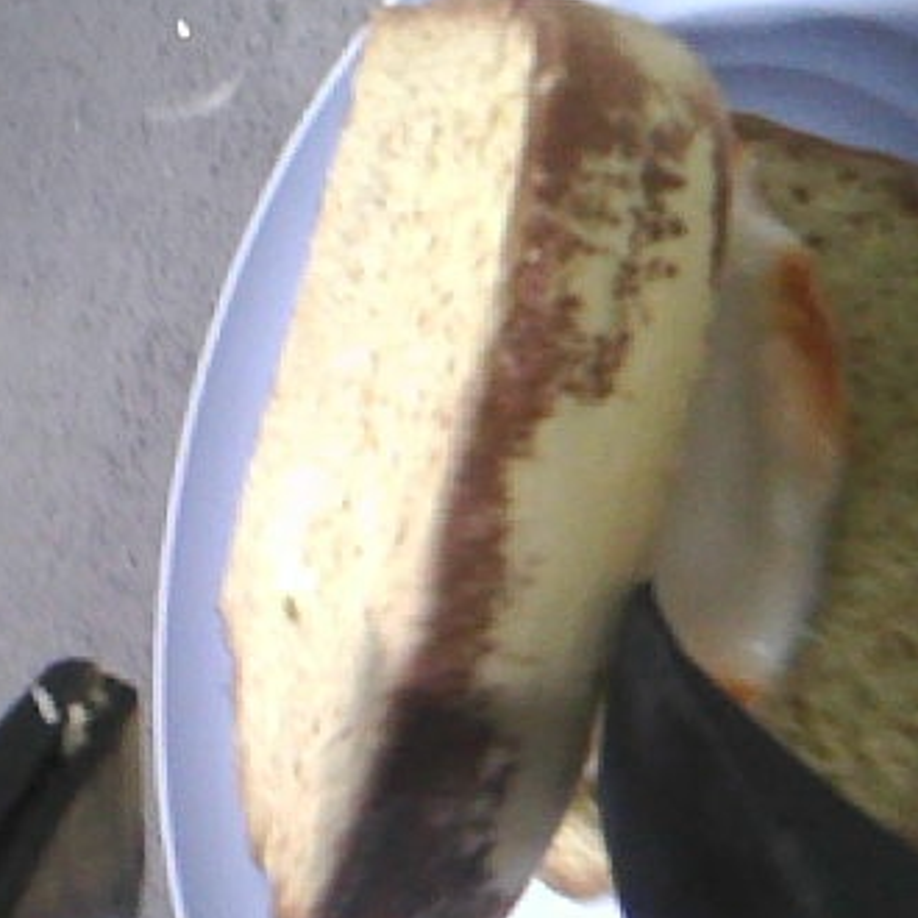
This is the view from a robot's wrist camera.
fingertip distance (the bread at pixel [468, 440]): 2.9 cm.
